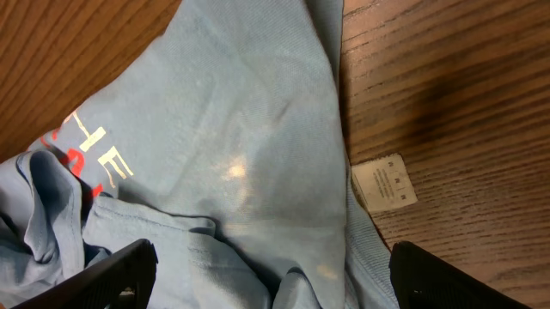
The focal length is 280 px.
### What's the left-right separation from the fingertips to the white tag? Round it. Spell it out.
Two inches to the right.

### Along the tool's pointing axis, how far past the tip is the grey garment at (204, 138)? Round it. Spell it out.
Three inches.

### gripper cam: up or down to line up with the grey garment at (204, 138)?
Up.

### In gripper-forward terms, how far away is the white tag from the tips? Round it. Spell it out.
Two inches.

